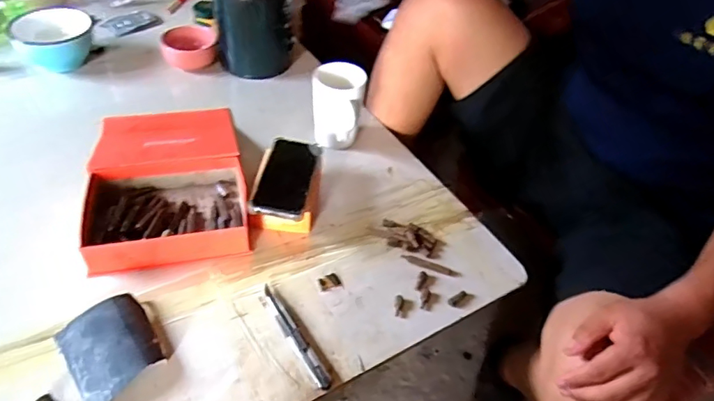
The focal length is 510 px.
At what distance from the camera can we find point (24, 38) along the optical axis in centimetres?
89.2

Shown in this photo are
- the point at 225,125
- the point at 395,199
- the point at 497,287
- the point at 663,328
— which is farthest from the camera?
the point at 225,125

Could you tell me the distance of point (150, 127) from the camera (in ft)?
2.777

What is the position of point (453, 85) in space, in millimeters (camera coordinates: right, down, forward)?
(168, -199, 887)

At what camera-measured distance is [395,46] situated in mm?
862

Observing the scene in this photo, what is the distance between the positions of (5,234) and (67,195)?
109 millimetres

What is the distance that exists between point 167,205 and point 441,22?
1.670 ft

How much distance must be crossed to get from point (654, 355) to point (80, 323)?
24.58 inches

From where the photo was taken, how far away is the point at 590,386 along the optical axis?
0.547 m

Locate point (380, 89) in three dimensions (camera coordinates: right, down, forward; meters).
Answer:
(0.042, -0.198, 0.908)

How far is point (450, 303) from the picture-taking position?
0.670 metres

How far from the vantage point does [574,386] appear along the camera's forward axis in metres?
0.565

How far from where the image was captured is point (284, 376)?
0.582 metres

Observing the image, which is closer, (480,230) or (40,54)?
(480,230)

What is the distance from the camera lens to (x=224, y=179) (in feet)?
2.544

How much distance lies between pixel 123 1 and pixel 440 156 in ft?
2.726

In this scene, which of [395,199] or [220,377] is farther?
[395,199]

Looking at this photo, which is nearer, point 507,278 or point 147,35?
point 507,278

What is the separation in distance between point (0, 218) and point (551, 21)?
1.031 meters

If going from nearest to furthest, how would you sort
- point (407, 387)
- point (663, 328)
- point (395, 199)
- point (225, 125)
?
point (663, 328), point (395, 199), point (225, 125), point (407, 387)

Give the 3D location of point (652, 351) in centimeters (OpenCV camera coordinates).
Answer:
(30.7, 15.6, 52.8)

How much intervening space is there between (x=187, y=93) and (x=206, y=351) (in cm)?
58.3

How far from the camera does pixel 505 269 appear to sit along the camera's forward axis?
72.3 cm
